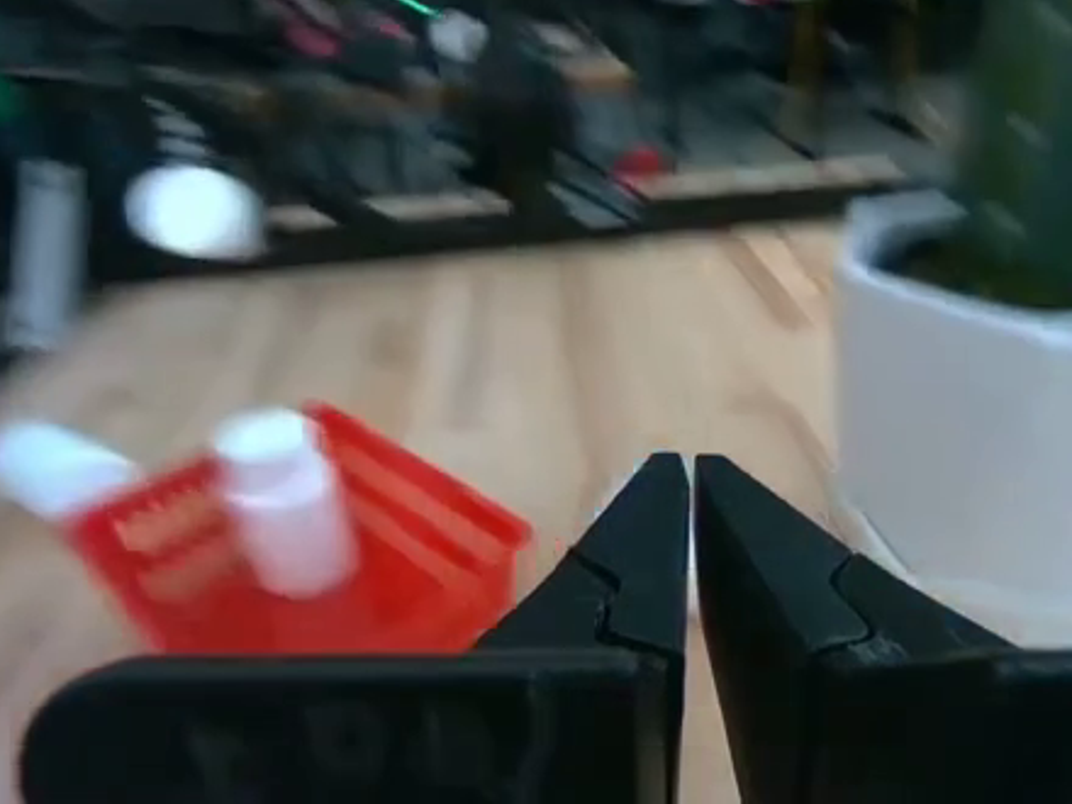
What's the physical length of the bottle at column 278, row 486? around 8.1 cm
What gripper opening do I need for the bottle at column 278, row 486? It measures about 4.3 cm.
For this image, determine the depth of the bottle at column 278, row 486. 30.8 cm, roughly.
